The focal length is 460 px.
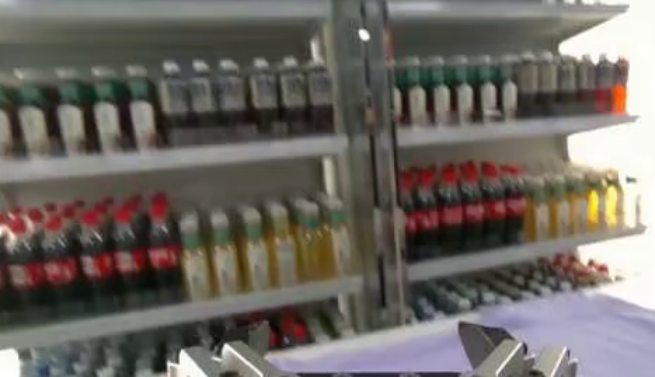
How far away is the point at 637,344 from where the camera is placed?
53.3 centimetres

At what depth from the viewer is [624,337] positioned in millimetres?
552

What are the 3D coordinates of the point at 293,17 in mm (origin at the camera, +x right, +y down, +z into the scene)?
(-81, -415, 1162)

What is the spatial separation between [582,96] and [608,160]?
12.65 inches

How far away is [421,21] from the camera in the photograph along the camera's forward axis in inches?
50.75

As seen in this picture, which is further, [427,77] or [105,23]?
[427,77]

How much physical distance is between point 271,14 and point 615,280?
4.125 feet

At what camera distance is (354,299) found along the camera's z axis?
50.85 inches

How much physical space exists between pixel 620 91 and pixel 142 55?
1.433m

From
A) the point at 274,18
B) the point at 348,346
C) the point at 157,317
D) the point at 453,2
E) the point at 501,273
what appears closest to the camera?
the point at 348,346

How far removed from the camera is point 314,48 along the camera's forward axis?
4.330ft

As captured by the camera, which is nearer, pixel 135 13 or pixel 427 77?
pixel 135 13

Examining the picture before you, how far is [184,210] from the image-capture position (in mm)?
1330

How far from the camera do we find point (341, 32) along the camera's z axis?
1159 mm

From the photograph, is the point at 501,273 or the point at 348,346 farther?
the point at 501,273

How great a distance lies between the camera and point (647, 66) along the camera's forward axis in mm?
1851

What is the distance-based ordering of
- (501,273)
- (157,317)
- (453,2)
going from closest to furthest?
(157,317)
(453,2)
(501,273)

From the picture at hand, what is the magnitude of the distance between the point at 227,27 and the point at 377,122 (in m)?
0.462

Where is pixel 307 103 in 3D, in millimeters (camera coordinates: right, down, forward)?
(-49, -214, 1194)

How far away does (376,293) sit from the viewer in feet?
3.687

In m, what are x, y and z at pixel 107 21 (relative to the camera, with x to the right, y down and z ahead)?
(-0.502, -0.378, 1.089)

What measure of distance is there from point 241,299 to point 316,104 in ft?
1.694

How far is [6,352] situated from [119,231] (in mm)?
586
